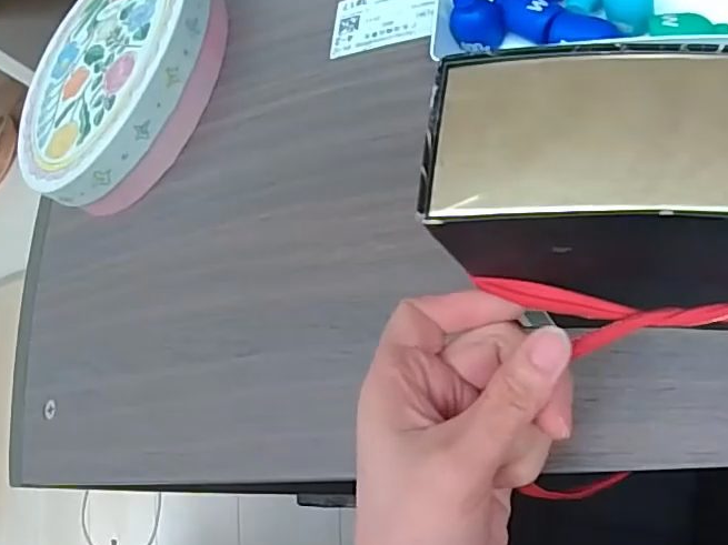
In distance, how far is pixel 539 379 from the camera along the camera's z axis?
222 mm

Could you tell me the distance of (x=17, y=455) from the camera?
0.47 metres

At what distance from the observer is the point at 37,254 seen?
513mm

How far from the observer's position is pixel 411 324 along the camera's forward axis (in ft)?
0.84

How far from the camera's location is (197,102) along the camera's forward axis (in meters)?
0.46

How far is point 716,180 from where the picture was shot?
0.571 ft

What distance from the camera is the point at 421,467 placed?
21.8 centimetres
